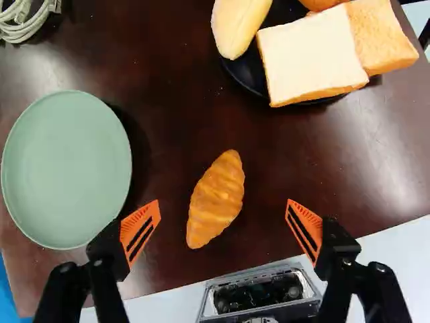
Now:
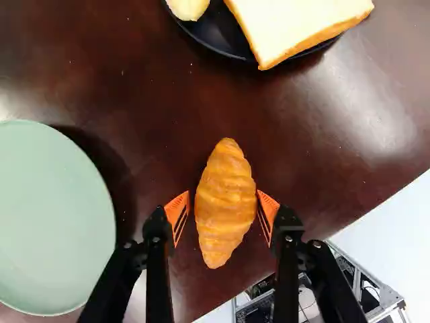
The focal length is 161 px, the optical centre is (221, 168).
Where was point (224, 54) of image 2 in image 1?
[247, 88]
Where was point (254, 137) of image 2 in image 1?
[254, 155]
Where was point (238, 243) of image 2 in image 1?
[217, 233]
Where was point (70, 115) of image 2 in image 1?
[122, 101]
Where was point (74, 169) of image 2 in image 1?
[112, 141]
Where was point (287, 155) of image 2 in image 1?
[277, 177]
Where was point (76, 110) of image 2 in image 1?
[128, 98]
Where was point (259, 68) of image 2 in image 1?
[270, 105]
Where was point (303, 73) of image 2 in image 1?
[306, 116]
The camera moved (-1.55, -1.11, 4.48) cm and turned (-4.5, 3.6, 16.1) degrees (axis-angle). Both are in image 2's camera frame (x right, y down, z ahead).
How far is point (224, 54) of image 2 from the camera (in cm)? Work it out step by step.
Same point in image 1: (247, 88)
Lens distortion: small
Without the rotation = (247, 88) rotated by (4.5, -3.6, -16.1) degrees = (212, 69)
Disparity in y = 69 - 54 = 15 px
Pixels from centre = 69 - 168 = -99 px
Depth = (focal length * move down - pixels from centre * move ahead) / disparity = (161 * (-1.11) - (-99) * 4.48) / 15 = (-178.71 - (-443.52)) / 15 = 264.81 / 15 = 17.7 cm
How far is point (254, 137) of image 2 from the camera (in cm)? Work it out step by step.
Same point in image 1: (254, 155)
Lens distortion: small
Without the rotation = (254, 155) rotated by (4.5, -3.6, -16.1) degrees = (237, 135)
Disparity in x = 237 - 254 = -17 px
Pixels from centre = 237 - 221 = 16 px
Depth = (focal length * move right - pixels from centre * move ahead) / disparity = (161 * (-1.55) - 16 * 4.48) / (-17) = (-249.55 - 71.68) / (-17) = -321.23 / (-17) = 18.9 cm
